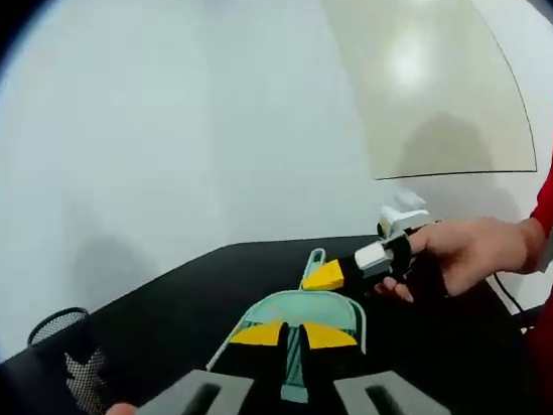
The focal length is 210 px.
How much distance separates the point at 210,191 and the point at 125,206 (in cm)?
32.9

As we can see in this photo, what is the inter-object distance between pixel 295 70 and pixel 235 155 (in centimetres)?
34.7

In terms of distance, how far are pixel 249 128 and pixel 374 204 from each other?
1.487ft

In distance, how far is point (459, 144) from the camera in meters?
0.394

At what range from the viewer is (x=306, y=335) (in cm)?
8.9

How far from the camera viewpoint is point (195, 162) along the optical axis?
2.227 feet

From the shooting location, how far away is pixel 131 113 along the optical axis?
44.7 cm

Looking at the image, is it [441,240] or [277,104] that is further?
[277,104]

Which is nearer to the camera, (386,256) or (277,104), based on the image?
(386,256)

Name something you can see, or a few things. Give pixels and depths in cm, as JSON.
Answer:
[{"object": "desk", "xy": [187, 305], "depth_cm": 31.4}]

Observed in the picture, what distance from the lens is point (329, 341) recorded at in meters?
0.081

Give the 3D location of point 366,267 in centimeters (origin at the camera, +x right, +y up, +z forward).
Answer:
(8.8, -5.8, 19.0)

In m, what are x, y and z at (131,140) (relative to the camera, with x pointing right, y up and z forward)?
(-0.393, 0.187, 0.456)

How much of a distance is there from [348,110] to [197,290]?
0.573 metres

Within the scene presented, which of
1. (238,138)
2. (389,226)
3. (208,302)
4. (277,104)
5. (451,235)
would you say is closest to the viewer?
(451,235)

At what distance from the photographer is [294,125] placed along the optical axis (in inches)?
23.52

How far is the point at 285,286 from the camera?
1.097 feet

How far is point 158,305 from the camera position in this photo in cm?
32.1
